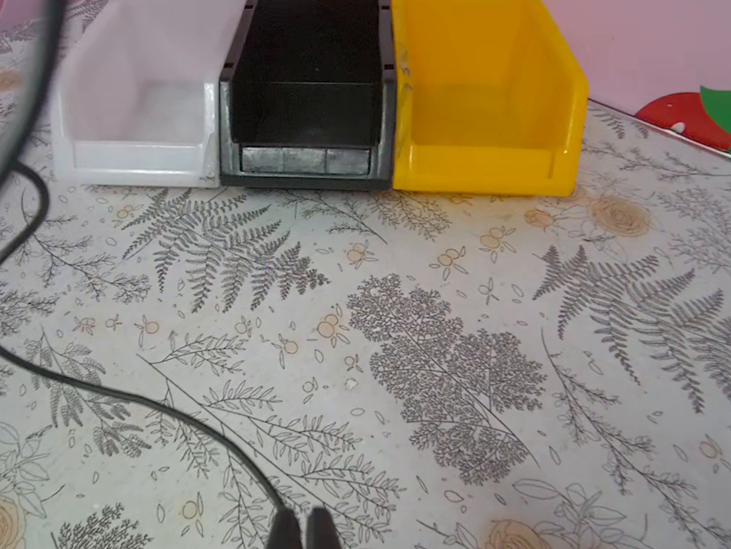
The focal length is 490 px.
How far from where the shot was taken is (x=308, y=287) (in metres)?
0.32

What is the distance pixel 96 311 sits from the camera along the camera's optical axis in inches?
11.61

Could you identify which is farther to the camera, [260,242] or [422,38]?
[422,38]

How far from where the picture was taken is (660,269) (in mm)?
348

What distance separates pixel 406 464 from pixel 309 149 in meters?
0.20

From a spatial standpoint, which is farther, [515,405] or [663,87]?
[663,87]

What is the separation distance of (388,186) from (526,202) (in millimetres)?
110

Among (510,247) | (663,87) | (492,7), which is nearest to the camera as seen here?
(510,247)

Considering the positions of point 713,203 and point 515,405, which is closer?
point 515,405

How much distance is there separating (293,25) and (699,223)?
347 mm

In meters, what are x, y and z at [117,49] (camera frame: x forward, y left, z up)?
(0.389, 0.212, 0.180)

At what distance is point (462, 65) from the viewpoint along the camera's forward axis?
45.8 centimetres

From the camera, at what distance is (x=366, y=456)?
0.26 meters

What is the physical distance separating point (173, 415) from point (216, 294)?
0.08 metres

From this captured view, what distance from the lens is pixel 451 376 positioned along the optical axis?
0.944 ft

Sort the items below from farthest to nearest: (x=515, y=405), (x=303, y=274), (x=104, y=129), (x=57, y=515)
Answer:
(x=104, y=129)
(x=303, y=274)
(x=515, y=405)
(x=57, y=515)

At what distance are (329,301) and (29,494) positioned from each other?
0.19 m

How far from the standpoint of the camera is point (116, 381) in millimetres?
268

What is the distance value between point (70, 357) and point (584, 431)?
0.954 ft

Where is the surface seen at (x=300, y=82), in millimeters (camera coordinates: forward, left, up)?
(463, 65, 173)

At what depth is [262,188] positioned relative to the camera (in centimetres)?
37.0

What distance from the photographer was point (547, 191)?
347mm

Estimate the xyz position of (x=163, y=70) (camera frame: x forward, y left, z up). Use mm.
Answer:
(451, 198, 186)
